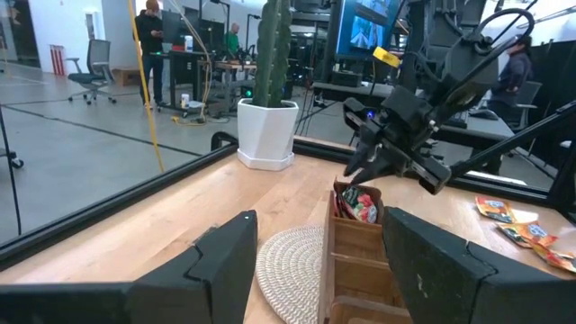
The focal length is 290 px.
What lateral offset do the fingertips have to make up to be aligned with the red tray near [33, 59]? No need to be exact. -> Not in this picture.
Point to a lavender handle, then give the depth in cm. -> Lavender handle not found.
